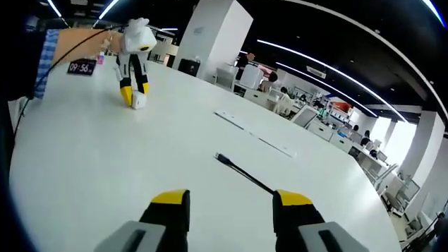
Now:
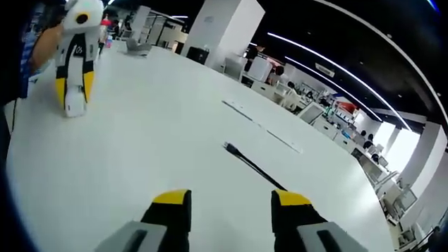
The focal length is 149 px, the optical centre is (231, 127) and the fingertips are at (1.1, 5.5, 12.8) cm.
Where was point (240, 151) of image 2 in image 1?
[231, 161]
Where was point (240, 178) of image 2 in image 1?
[232, 186]
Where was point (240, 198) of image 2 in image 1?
[233, 205]
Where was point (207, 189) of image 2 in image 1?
[202, 198]
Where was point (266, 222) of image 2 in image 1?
[261, 227]
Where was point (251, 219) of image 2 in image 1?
[246, 225]
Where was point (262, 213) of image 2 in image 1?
[257, 219]
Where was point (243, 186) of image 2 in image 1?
[235, 194]
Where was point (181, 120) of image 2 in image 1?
[174, 134]
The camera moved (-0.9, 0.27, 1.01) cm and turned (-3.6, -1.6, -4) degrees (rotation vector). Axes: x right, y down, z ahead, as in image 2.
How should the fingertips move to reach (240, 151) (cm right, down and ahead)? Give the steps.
Same point in image 1: (231, 161)
Lens distortion: small
Corrected for the turn = (231, 161) rotated by (3.6, 1.6, 4) degrees = (233, 151)
Shift in x = 233 − 240 = -7 px, too small to triangulate
Depth ≈ 26.8 cm
Right of the camera = (x − centre x) × depth ÷ focal length = (240 − 231) × 26.8 ÷ 149 = 1.6 cm
Down from the camera = (y − centre y) × depth ÷ focal length = (151 − 127) × 26.8 ÷ 149 = 4.3 cm
Offset = (right, down, depth) − fingertips = (1.6, 4.3, 26.8) − (1.1, 5.5, 12.8) = (0.5, -1.2, 14.0) cm
Between the fingers? no
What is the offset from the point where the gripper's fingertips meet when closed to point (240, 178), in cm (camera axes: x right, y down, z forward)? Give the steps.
Same point in image 1: (232, 186)
Lens distortion: small
Corrected for the turn = (232, 186) rotated by (3.6, 1.6, 4) degrees = (232, 176)
Shift in x = 232 − 240 = -8 px, too small to triangulate
Depth ≈ 20.3 cm
Right of the camera ≈ 1.3 cm
Down from the camera ≈ 7.2 cm
Offset = (right, down, depth) − fingertips = (1.3, 7.2, 20.3) − (1.1, 5.5, 12.8) = (0.2, 1.7, 7.5) cm
Between the fingers? no
